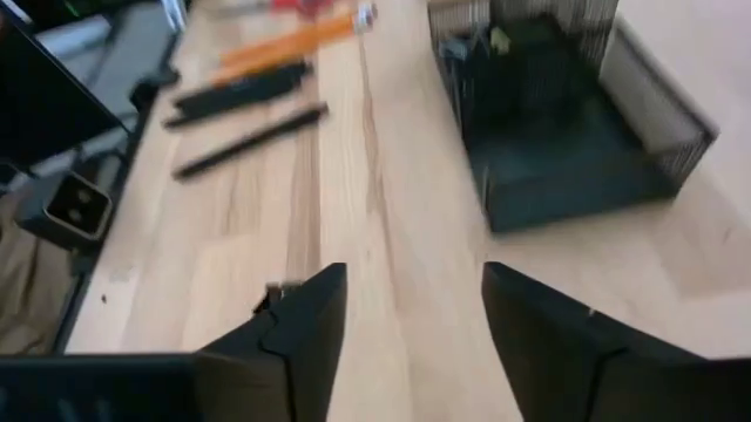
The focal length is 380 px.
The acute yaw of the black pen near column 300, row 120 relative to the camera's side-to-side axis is 20°.
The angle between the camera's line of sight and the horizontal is 54°.
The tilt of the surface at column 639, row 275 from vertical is 90°.
